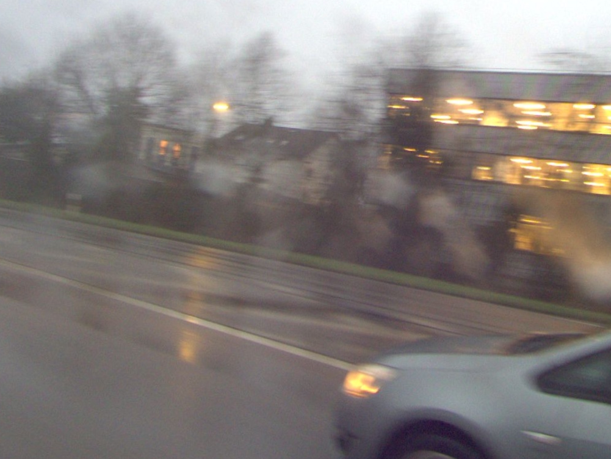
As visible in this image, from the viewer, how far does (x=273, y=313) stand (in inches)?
356

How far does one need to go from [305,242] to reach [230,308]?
1633 centimetres

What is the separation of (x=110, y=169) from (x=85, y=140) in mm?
4031

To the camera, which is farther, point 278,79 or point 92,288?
point 278,79

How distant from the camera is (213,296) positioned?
405 inches

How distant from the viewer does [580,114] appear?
801 inches

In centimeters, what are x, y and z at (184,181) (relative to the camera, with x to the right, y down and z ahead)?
(-579, -225, 3054)

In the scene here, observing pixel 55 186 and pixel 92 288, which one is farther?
pixel 55 186

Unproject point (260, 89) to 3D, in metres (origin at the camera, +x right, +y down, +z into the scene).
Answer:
(-2.02, -6.35, 28.92)

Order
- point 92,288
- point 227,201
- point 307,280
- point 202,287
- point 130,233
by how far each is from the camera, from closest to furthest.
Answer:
point 92,288 < point 202,287 < point 307,280 < point 130,233 < point 227,201

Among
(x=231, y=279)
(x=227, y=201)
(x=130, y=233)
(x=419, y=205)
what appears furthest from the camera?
(x=227, y=201)

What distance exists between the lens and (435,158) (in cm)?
2572

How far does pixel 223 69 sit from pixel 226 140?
4402 millimetres

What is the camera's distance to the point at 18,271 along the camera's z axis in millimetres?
10169

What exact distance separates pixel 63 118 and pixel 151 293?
3219 centimetres

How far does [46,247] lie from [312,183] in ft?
45.6

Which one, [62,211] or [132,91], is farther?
[132,91]

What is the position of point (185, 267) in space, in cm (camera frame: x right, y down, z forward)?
(-257, 80, 1378)

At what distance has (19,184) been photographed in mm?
40364

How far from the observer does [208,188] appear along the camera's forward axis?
29.4m

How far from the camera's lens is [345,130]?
26.0 meters

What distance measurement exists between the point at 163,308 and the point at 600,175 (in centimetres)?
1893

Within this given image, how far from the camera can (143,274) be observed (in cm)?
1149
